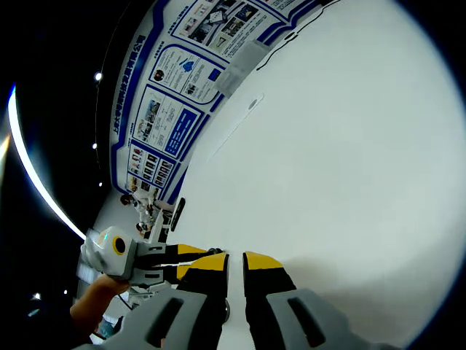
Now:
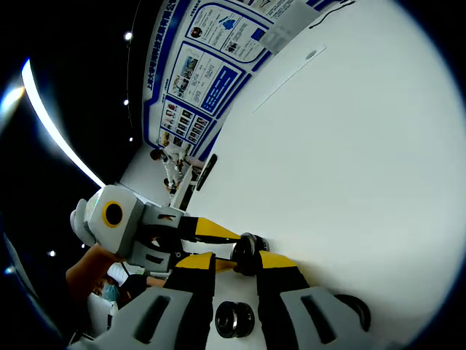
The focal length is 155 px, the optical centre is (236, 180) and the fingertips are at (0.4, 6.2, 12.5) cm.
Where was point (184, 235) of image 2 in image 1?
[170, 259]
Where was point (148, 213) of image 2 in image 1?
[141, 247]
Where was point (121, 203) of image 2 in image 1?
[124, 237]
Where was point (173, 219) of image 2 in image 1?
[160, 248]
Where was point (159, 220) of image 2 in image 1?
[150, 251]
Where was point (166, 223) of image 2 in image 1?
[156, 252]
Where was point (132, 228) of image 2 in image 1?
[131, 258]
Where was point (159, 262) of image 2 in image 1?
[156, 276]
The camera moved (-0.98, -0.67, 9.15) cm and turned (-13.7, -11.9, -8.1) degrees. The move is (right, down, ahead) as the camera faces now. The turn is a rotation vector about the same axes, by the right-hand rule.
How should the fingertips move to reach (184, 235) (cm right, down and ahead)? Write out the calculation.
Match in image 1: (170, 259)
Lens distortion: too large to triangulate
Depth ≈ 15.5 cm
Right of the camera ≈ -5.6 cm
Down from the camera ≈ 6.0 cm
Offset = (right, down, depth) − fingertips = (-5.6, 6.0, 15.5) − (0.4, 6.2, 12.5) = (-6.0, -0.2, 3.0) cm
Between the fingers? no
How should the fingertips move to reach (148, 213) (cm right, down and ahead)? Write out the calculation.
Match in image 1: (141, 247)
Lens distortion: too large to triangulate
Depth ≈ 16.4 cm
Right of the camera ≈ -10.6 cm
Down from the camera ≈ 4.0 cm
Offset = (right, down, depth) − fingertips = (-10.6, 4.0, 16.4) − (0.4, 6.2, 12.5) = (-11.0, -2.2, 3.9) cm
Between the fingers? no
